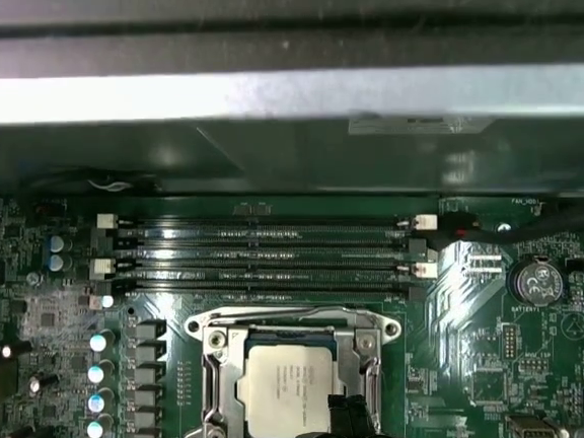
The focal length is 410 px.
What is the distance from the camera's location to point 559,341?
18.3cm

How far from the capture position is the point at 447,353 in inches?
7.31

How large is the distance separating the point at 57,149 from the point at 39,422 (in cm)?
15.1

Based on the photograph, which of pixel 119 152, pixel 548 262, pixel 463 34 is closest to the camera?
pixel 463 34

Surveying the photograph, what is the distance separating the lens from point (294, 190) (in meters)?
0.187

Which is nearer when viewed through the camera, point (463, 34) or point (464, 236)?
point (463, 34)

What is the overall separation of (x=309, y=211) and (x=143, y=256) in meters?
0.083

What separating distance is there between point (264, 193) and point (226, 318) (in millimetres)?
62

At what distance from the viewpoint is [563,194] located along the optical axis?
183 mm

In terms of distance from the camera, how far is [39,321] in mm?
199

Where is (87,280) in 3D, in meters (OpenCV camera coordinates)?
(-0.101, 0.030, 0.199)

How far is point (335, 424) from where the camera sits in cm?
12.3

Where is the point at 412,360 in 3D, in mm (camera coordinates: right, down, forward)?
(56, 66, 186)

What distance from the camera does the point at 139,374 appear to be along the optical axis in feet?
0.619

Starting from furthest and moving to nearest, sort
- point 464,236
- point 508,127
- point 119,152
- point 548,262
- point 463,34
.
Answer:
point 548,262
point 464,236
point 119,152
point 508,127
point 463,34

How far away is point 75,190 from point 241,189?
7.8 cm

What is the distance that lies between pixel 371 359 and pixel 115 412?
0.417 feet

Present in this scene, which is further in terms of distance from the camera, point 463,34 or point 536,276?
point 536,276

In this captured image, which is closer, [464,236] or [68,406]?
[464,236]

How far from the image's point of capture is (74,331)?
0.198m

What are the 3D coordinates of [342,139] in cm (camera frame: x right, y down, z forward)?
(1.2, -2.0, 10.1)

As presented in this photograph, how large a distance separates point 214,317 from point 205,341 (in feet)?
0.038

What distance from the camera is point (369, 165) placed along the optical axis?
0.438 ft
